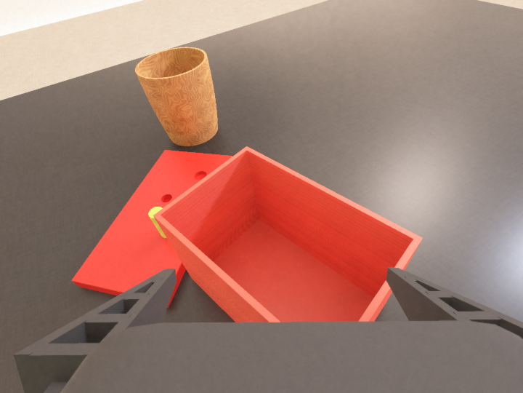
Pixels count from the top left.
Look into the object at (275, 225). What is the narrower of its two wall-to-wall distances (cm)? 7 cm
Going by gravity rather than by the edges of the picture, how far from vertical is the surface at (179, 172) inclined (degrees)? 90 degrees
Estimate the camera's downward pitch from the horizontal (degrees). 48 degrees
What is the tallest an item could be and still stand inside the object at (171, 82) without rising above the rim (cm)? 8 cm
